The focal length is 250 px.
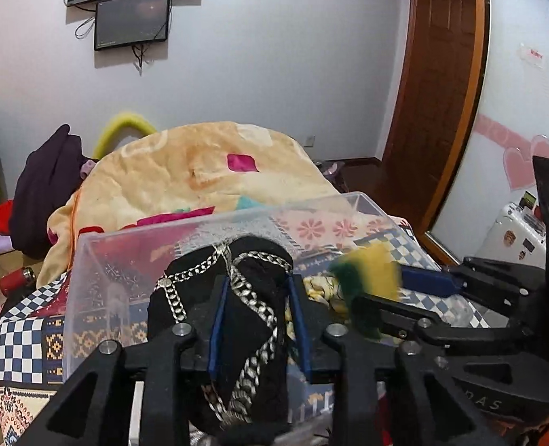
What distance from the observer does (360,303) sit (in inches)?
5.31

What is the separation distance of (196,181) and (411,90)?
6.772ft

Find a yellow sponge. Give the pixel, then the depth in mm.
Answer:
(376, 272), 144 mm

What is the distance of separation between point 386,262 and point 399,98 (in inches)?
91.13

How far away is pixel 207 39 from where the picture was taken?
1073 mm

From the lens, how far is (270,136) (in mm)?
797

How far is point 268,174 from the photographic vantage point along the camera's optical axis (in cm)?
64.8

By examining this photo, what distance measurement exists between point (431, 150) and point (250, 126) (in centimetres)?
166.5

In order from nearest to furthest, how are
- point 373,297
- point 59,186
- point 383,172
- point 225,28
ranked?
point 373,297 < point 59,186 < point 225,28 < point 383,172

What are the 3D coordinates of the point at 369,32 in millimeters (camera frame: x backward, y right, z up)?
(-1437, 785, 1511)

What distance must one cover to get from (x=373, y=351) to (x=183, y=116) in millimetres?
1504

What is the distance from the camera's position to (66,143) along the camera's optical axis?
22.44 inches

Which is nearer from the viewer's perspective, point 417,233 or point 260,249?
point 260,249

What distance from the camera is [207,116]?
1370 mm

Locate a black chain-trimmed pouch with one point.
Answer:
(245, 323)

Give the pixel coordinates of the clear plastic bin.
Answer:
(99,266)

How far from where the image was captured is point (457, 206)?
43.70 inches

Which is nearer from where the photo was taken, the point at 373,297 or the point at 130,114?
the point at 373,297

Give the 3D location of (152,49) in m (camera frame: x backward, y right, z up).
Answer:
(-0.965, -0.638, 0.928)

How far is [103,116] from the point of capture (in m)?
1.045
